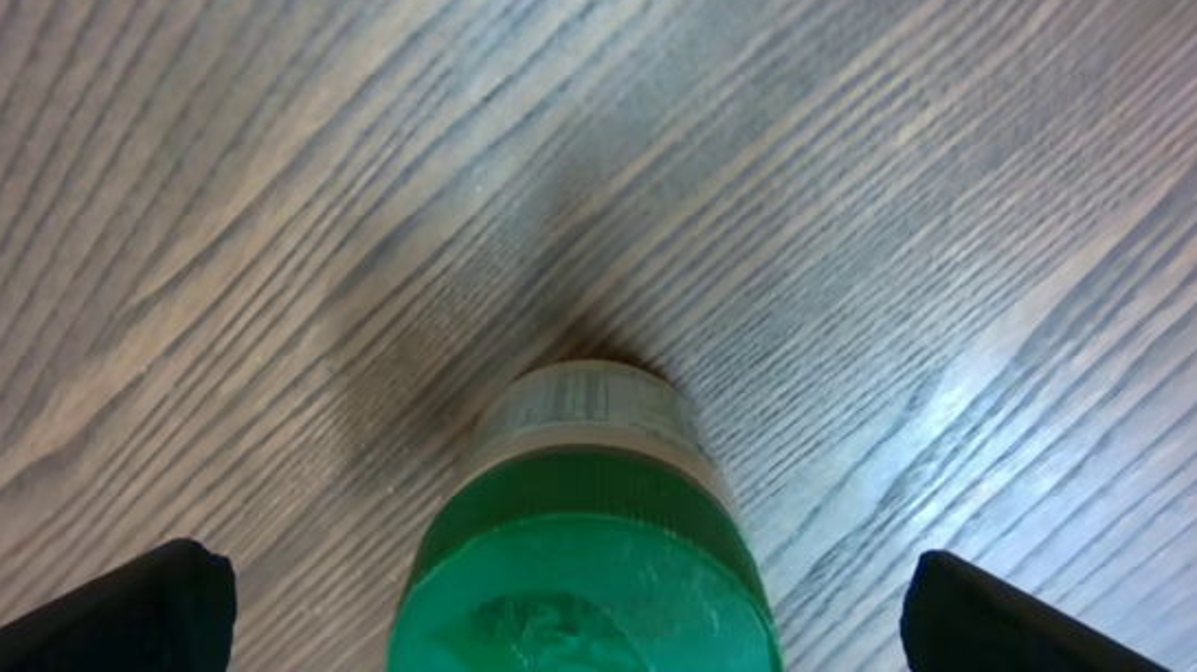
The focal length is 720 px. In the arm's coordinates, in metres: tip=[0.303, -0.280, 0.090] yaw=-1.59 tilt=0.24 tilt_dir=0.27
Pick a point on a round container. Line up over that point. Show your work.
Round container: at (585, 616)
Where the gripper would land: (558, 550)
Offset right in the picture: about 0.004 m
Offset up in the picture: about -0.010 m
Picture right, in the arm's axes = (cos(yaw), sin(yaw)) = (cos(-1.59), sin(-1.59)) = (-0.019, -1.000)
Picture up, in the arm's axes = (-sin(yaw), cos(yaw)) = (1.000, -0.019)
Move = offset right * picture right + offset up * picture up = 0.004 * (-0.019, -1.000) + (-0.010) * (1.000, -0.019) = (-0.010, -0.004) m
Target = tip + move = (0.303, -0.280) + (-0.010, -0.004) = (0.293, -0.284) m
Distance to move = sqrt((-0.010)^2 + (-0.004)^2) = 0.011 m
Lined up already (within 0.02 m)? 0.011 < 0.02, so yes
